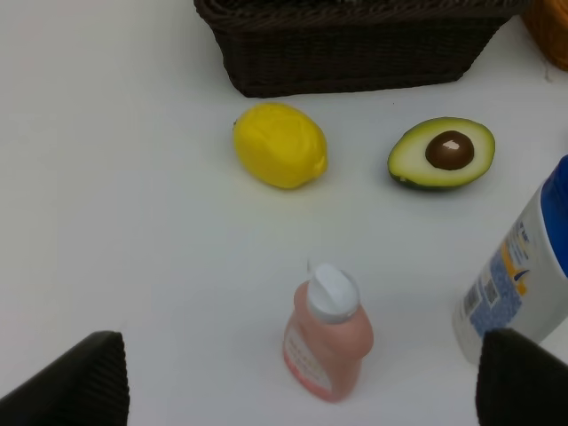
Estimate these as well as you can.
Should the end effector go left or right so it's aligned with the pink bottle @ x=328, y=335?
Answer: right
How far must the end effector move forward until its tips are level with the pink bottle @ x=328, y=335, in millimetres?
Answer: about 141 mm
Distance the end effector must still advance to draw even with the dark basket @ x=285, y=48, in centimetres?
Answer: about 37.9 cm
